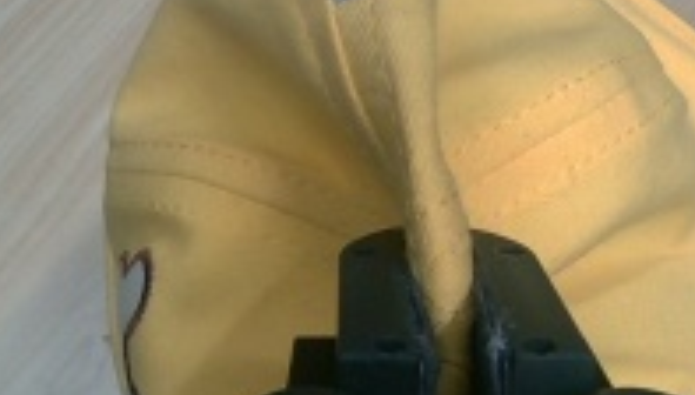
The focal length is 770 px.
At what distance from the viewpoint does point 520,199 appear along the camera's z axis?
0.435 ft

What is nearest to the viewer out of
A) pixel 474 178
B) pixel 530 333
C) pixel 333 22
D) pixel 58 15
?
pixel 530 333

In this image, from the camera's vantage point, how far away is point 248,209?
145 millimetres

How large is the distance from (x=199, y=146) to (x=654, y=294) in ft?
0.29

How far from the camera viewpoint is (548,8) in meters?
0.15

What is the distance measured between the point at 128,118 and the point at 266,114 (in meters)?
0.04

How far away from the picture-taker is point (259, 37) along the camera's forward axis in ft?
0.43

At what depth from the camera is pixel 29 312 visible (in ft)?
1.23

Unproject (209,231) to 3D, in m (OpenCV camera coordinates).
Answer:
(-0.026, 0.007, 0.145)

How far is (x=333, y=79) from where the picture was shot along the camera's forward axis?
0.11 metres

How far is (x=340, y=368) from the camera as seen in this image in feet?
0.26

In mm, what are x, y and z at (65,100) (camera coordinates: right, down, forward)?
(-148, -50, 412)

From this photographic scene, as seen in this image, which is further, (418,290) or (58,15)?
(58,15)

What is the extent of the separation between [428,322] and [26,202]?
13.74 inches

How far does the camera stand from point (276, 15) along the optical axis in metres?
0.12

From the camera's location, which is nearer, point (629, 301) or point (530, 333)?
point (530, 333)

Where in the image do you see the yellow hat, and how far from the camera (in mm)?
(597,181), 137 mm

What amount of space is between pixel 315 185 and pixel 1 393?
0.955 ft
